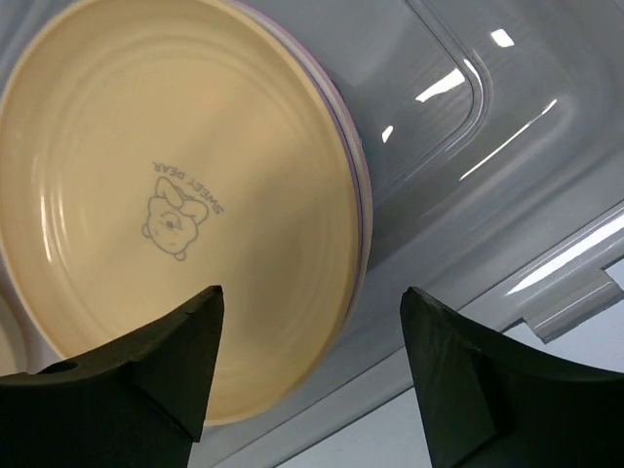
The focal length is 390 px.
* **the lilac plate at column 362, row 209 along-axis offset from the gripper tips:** 3 centimeters
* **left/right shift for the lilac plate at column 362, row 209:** right by 2 centimeters
